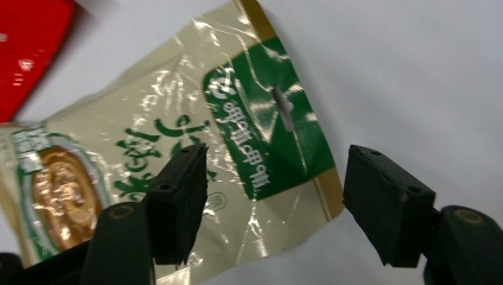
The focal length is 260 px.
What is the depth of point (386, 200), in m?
0.072
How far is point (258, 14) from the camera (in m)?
0.133
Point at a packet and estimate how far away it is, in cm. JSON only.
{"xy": [211, 92], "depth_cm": 13.9}
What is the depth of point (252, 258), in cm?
13.2
